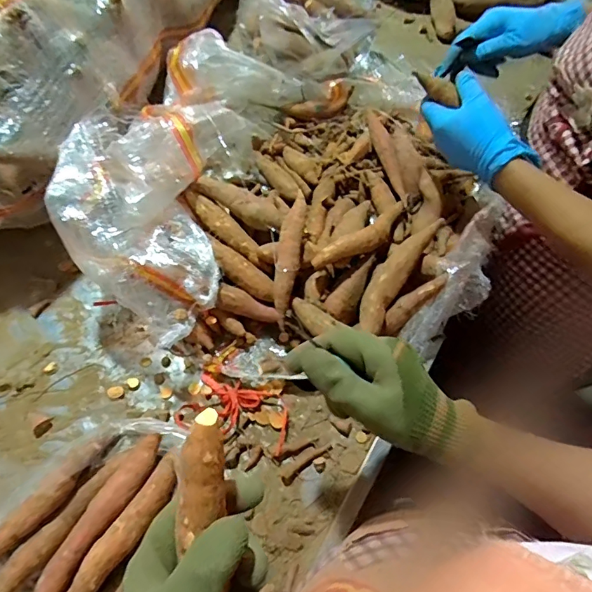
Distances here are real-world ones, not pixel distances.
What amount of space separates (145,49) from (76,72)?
134mm

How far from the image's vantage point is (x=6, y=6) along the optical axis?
485mm

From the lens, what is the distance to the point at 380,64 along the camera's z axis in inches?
30.89

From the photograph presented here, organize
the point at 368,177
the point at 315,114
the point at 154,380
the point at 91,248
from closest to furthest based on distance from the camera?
the point at 91,248, the point at 154,380, the point at 368,177, the point at 315,114

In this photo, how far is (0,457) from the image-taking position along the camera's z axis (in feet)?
1.66

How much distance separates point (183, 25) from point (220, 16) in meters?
0.20

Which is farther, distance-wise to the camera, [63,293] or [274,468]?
[63,293]

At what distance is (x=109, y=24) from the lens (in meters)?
0.56

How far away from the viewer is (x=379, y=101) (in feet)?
2.47

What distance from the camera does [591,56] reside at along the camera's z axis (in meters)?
0.45

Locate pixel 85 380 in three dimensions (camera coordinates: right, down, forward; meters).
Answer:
(-0.251, 0.101, 0.541)

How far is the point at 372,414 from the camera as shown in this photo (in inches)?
13.21

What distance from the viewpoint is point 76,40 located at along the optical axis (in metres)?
0.53

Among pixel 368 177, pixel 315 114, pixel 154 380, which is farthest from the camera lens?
pixel 315 114

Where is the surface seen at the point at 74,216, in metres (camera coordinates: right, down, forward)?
(-0.229, -0.082, 0.467)

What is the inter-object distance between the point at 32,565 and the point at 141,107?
553mm

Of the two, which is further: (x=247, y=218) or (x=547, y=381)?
(x=547, y=381)

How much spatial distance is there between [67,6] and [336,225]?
0.41m

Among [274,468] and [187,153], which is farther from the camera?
[187,153]

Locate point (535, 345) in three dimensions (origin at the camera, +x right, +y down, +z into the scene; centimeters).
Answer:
(34.3, 7.2, 65.0)

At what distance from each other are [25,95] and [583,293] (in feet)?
2.23

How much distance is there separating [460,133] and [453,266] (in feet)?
0.52

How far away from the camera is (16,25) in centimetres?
48.5
